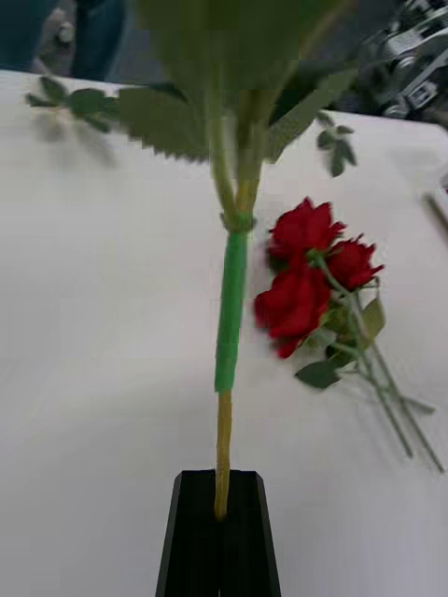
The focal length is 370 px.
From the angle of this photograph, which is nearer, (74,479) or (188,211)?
(74,479)

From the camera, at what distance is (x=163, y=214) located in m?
0.401

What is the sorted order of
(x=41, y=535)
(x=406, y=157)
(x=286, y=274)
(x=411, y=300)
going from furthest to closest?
(x=406, y=157)
(x=411, y=300)
(x=286, y=274)
(x=41, y=535)

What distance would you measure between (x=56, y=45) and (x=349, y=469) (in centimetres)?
173.0

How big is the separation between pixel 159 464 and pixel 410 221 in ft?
2.121

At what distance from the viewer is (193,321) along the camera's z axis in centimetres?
36.3

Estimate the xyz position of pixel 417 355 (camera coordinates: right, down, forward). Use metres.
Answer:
(0.286, 0.084, 0.532)

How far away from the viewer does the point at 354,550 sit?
1.143 feet

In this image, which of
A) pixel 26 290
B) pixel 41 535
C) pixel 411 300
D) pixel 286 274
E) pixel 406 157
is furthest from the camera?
pixel 406 157

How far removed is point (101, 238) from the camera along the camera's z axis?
1.148ft

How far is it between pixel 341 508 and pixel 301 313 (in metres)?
0.199

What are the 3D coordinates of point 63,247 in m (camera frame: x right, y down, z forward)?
(-0.142, -0.046, 0.326)

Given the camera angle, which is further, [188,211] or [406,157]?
[406,157]

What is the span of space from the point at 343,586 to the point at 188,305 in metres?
0.295

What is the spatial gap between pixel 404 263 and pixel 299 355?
330mm

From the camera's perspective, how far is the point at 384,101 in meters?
2.132

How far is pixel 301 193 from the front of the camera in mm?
552

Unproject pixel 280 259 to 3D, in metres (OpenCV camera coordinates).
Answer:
(0.074, -0.050, 0.466)

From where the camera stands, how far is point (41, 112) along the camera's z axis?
37.3 cm

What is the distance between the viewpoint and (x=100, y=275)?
1.094ft

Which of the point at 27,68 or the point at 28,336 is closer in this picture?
the point at 28,336

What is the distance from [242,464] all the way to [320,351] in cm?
16.9

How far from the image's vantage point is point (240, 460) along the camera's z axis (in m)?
0.329
